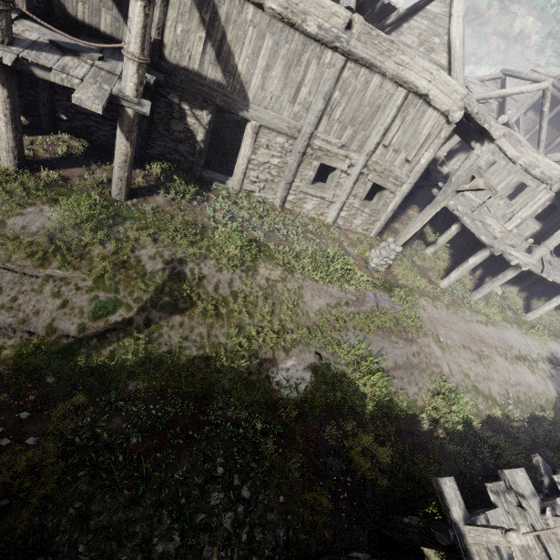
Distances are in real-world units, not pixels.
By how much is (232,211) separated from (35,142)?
18.4 ft

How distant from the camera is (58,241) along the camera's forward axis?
636cm

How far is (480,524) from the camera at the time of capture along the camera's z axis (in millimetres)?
4645

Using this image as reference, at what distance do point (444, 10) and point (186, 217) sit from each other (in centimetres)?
1259

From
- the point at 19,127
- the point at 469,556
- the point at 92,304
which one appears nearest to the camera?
the point at 469,556

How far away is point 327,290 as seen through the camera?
949cm

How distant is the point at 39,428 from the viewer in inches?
179

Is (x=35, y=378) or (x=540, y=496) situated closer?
(x=35, y=378)

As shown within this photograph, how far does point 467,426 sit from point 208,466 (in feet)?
26.5

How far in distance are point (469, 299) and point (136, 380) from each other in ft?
49.3

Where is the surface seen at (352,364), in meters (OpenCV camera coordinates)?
(2.01, 2.34, 8.03)

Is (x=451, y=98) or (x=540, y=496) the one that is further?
(x=451, y=98)

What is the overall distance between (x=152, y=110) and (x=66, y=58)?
8.31ft

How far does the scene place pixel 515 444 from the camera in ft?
31.2

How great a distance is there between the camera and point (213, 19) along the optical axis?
7412mm

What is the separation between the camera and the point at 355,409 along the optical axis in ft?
24.1

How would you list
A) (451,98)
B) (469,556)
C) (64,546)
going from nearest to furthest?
(64,546) < (469,556) < (451,98)

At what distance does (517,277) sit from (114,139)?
21.2 m

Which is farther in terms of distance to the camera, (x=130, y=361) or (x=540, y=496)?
(x=540, y=496)

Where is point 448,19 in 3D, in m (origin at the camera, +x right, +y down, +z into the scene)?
(6.24, -9.65, 10.97)

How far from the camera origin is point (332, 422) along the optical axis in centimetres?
691

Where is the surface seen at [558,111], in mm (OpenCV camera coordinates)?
(28508, -17217, 30269)

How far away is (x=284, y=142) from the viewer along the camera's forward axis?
9838mm
